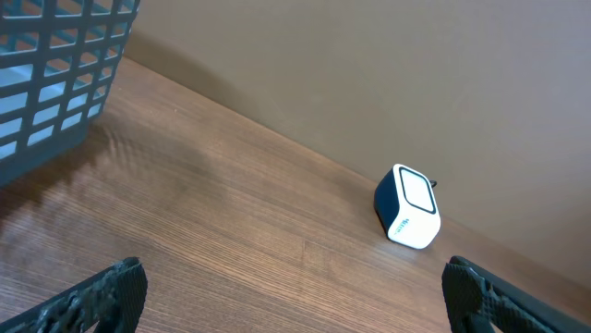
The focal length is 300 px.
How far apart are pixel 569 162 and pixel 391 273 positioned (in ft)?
1.598

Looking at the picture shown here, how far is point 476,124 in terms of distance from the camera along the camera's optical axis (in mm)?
581

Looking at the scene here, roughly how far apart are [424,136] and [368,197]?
16.9 cm

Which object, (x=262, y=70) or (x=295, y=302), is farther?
(x=262, y=70)

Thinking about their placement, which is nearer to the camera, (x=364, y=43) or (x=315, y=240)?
(x=315, y=240)

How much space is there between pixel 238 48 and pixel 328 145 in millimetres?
256

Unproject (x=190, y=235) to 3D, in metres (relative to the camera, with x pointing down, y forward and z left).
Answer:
(0.070, 0.308, 0.108)

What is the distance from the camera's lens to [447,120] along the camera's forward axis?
1.909 ft

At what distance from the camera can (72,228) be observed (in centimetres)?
25.3

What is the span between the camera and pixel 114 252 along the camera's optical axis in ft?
0.836

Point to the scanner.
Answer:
(406, 205)

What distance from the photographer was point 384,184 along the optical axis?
541mm

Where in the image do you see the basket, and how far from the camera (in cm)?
(55, 74), 22.2 cm

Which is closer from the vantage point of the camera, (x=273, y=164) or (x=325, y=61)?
(x=273, y=164)

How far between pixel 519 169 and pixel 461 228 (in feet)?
0.570

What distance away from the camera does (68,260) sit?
23.2 centimetres

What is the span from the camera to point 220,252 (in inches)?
12.15

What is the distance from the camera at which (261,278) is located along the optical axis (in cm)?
30.6

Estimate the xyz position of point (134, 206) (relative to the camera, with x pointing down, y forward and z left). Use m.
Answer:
(0.040, 0.302, 0.164)
